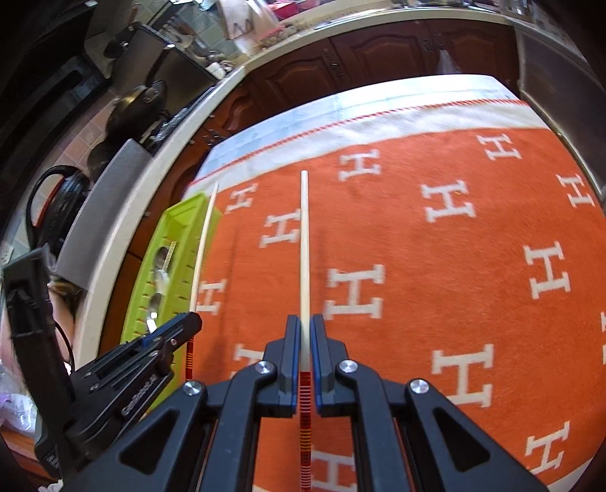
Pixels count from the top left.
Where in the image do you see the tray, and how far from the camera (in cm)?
<170, 241>, 34.8 cm
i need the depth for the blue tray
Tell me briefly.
This photo doesn't show any blue tray.
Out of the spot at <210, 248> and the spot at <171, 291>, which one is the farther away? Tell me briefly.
That's the spot at <210, 248>.
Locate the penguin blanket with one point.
I don't see the penguin blanket anywhere in the frame.
